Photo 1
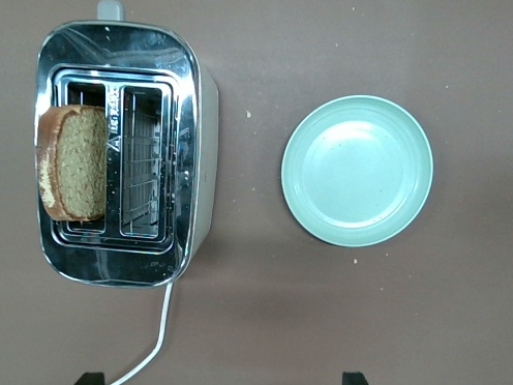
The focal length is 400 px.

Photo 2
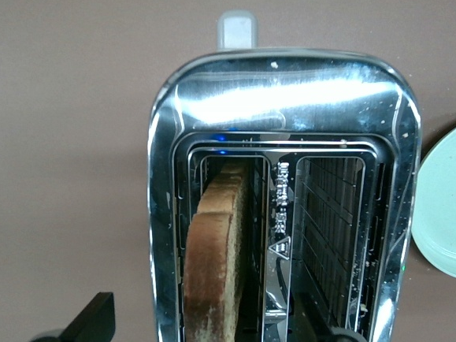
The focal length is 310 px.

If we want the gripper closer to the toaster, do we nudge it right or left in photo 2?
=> right
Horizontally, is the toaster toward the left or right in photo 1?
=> left
